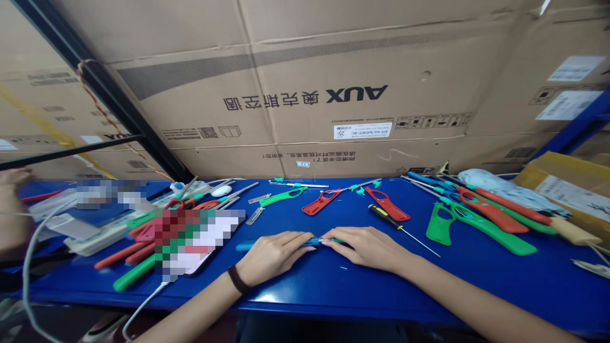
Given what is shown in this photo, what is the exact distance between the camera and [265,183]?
0.526 meters

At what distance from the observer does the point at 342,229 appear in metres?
0.261

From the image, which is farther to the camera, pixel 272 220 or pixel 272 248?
pixel 272 220

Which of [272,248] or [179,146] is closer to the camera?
[272,248]

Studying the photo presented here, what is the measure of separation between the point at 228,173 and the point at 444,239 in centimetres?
64.0

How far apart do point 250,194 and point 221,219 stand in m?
0.132

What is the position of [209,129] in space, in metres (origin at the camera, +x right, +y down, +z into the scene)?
(-0.286, -0.159, 0.436)

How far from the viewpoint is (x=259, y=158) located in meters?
0.498

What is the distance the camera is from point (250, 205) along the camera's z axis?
415 millimetres

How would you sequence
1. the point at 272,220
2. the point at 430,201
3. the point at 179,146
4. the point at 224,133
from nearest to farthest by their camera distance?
the point at 272,220, the point at 430,201, the point at 224,133, the point at 179,146

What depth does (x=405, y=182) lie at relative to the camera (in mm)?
482

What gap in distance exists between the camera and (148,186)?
599 mm

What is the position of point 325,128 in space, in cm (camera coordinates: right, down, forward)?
(4.1, -15.1, 40.6)

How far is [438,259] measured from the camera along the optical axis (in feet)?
0.854

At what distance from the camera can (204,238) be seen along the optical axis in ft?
1.375

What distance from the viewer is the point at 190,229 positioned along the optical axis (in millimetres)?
391

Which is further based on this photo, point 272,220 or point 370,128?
point 370,128

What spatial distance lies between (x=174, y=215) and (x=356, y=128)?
20.80 inches

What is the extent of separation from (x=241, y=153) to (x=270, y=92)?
0.249m

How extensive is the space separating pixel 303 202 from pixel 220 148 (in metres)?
0.344

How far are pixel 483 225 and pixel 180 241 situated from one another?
0.670 m

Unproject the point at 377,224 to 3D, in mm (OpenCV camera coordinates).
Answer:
(145, 151, 327)

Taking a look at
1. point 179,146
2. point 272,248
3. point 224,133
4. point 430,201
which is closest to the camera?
point 272,248
